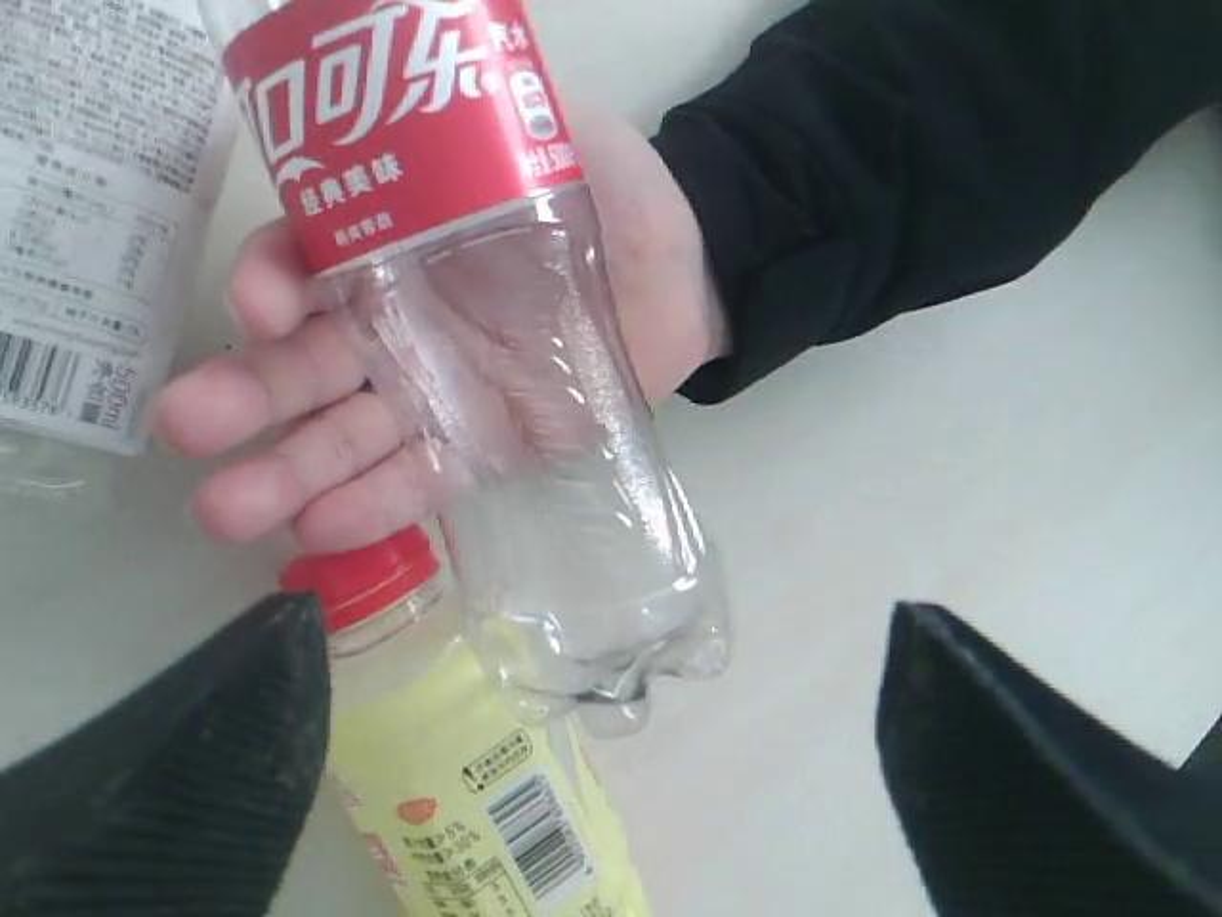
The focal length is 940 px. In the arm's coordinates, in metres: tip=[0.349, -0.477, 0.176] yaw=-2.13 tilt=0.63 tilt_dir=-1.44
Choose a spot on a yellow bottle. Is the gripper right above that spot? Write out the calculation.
Yellow bottle: at (482, 810)
Going straight down, the gripper lands at: (339, 548)
Offset right in the picture ~ 0.034 m
Offset up in the picture ~ -0.068 m
Picture right, in the arm's axes = (cos(yaw), sin(yaw)) = (cos(-2.13), sin(-2.13)) = (-0.531, -0.848)
Picture up, in the arm's axes = (-sin(yaw), cos(yaw)) = (0.848, -0.531)
Move = offset right * picture right + offset up * picture up = 0.034 * (-0.531, -0.848) + (-0.068) * (0.848, -0.531) = (-0.076, 0.007) m
Target = tip + move = (0.349, -0.477) + (-0.076, 0.007) = (0.273, -0.470) m
Distance to move = sqrt((-0.076)**2 + 0.007**2) = 0.076 m
Lined up (within 0.02 m)? 0.076 >= 0.02, so no
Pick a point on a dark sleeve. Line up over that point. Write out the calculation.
Dark sleeve: at (898, 153)
Going straight down, the gripper lands at: (339, 548)
Offset right in the picture ~ 0.162 m
Offset up in the picture ~ 0.119 m
Picture right, in the arm's axes = (cos(yaw), sin(yaw)) = (cos(-2.13), sin(-2.13)) = (-0.531, -0.848)
Picture up, in the arm's axes = (-sin(yaw), cos(yaw)) = (0.848, -0.531)
Move = offset right * picture right + offset up * picture up = 0.162 * (-0.531, -0.848) + 0.119 * (0.848, -0.531) = (0.015, -0.201) m
Target = tip + move = (0.349, -0.477) + (0.015, -0.201) = (0.364, -0.678) m
Distance to move = sqrt(0.015**2 + (-0.201)**2) = 0.202 m
Lined up to begin with (within 0.02 m)? 0.202 >= 0.02, so no
